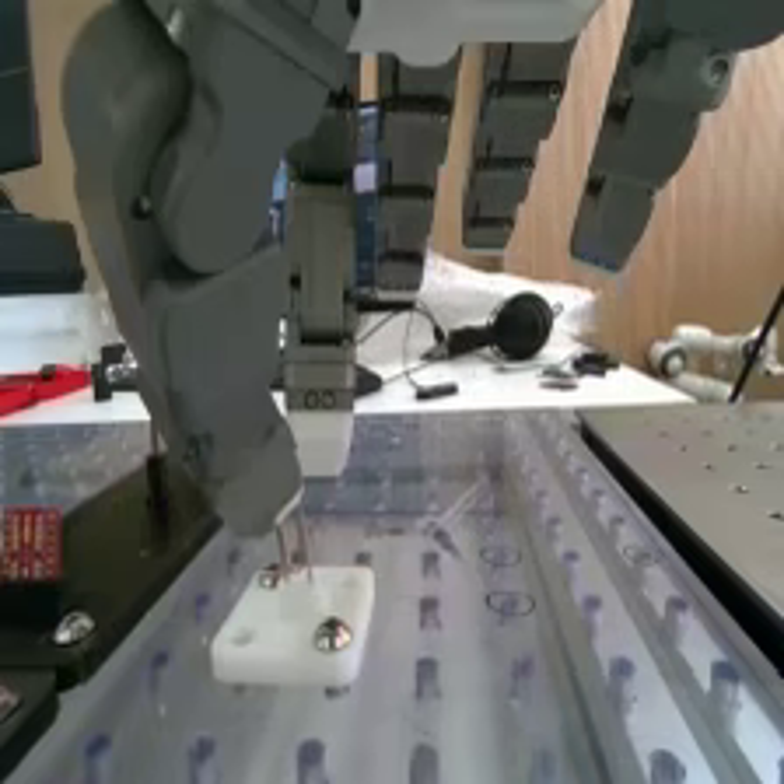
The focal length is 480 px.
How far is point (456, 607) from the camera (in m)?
0.149
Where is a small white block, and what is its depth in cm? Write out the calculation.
Position in the image: (292, 628)
Edges: (226, 622), (366, 628)
Apparent size = √((366 - 226)² + (628 - 622)²) = 140 px
Physical size ≈ 4.0 cm
Distance = focal length × physical size / apparent size = 480 × 4.0 / 140 = 13.7 cm
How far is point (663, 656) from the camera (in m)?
0.125
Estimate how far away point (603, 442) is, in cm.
28.5
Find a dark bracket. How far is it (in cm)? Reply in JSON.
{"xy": [113, 568], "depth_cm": 16.6}
